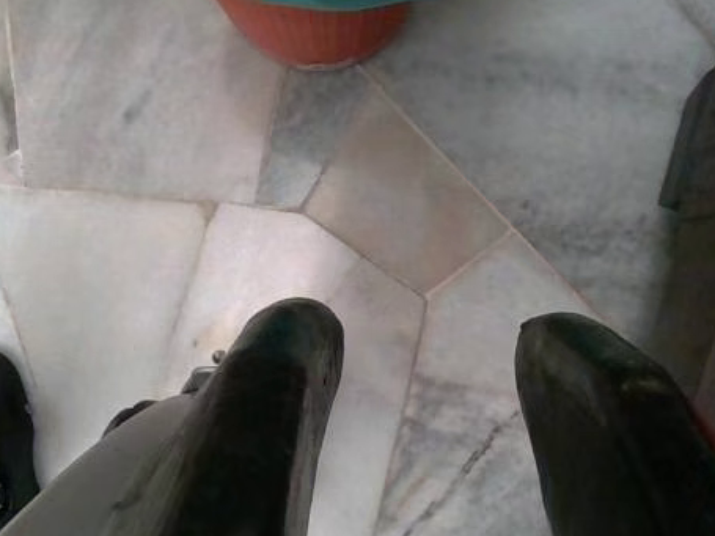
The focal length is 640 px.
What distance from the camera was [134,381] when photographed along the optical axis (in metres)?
0.640

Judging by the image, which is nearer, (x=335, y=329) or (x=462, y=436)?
(x=335, y=329)

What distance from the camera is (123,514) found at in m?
0.061

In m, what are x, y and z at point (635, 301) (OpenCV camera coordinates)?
(0.292, 0.035, 0.647)

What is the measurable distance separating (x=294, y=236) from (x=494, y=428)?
0.285 metres

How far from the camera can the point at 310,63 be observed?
62.4 cm

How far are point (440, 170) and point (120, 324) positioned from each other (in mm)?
360

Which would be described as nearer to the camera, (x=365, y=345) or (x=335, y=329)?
(x=335, y=329)

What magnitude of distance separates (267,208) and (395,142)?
0.479 feet

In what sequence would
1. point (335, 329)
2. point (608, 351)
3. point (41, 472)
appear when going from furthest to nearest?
point (41, 472) → point (335, 329) → point (608, 351)

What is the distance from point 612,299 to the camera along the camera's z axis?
2.121ft

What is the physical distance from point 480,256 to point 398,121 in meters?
0.162

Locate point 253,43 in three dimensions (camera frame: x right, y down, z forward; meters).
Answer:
(-0.102, -0.222, 0.637)

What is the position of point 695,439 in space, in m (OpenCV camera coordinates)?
(0.034, 0.017, 0.061)

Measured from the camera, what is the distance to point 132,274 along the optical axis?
64.2 cm

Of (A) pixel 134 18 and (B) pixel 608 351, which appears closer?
(B) pixel 608 351

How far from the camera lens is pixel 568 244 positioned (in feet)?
2.124

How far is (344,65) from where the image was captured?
0.634 m

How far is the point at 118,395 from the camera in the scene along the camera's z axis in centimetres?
63.9

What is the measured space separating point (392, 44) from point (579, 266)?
0.298m

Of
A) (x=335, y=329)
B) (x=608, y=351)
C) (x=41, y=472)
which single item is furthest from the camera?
(x=41, y=472)

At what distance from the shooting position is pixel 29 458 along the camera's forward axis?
61.8 centimetres

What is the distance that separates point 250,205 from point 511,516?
41.8cm
